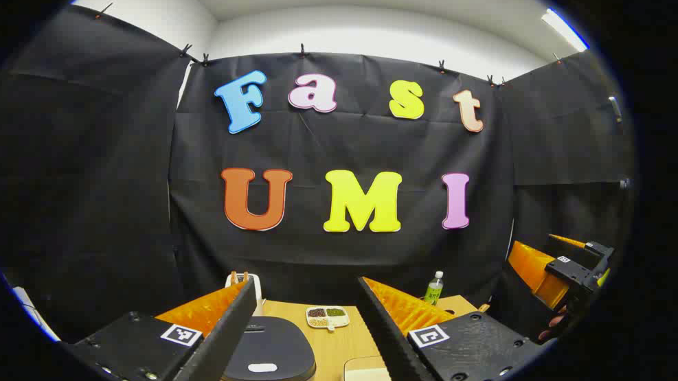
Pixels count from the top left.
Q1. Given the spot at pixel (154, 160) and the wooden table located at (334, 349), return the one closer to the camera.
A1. The wooden table located at (334, 349), it seems.

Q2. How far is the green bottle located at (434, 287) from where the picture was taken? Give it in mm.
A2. About 666 millimetres.

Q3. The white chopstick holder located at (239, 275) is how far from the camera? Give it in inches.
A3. Roughly 26.3 inches.

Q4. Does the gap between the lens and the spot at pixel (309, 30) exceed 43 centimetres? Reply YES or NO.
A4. YES

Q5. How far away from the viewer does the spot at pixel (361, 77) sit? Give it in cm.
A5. 92.6 centimetres, roughly.

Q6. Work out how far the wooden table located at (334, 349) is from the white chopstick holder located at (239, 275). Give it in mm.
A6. ~437 millimetres

